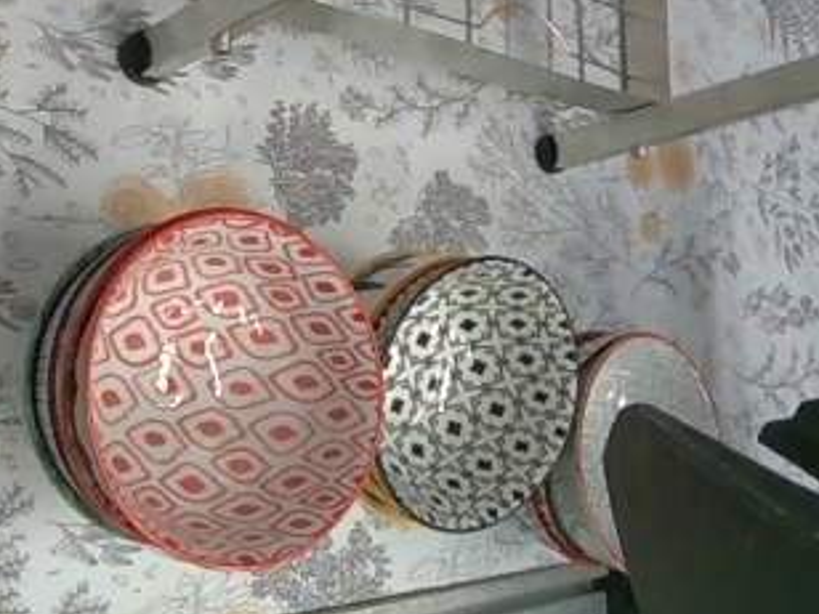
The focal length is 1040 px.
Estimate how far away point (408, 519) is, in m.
0.433
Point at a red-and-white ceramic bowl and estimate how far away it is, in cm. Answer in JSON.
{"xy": [232, 365], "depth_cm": 39.3}
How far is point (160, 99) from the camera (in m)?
0.454
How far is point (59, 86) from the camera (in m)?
0.426
